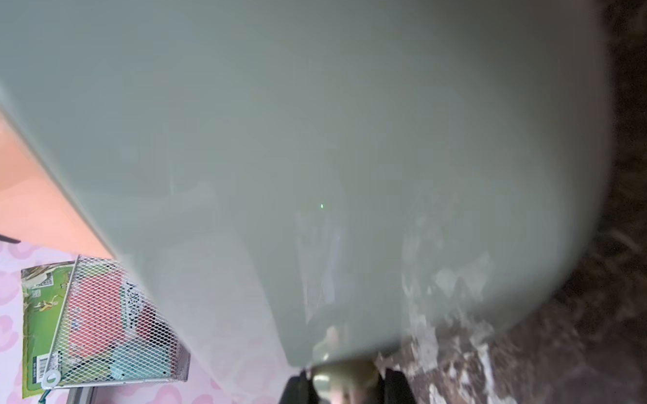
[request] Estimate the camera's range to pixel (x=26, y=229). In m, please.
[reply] It's roughly 0.173 metres from the lens.
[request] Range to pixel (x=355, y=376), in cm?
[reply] Close to 8.4 centimetres.
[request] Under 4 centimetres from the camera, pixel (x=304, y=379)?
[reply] nope
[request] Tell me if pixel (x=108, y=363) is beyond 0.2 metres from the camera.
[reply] yep
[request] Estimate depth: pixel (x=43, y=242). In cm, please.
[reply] 18.5 centimetres.
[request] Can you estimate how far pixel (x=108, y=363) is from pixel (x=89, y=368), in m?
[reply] I'd say 0.024 metres.
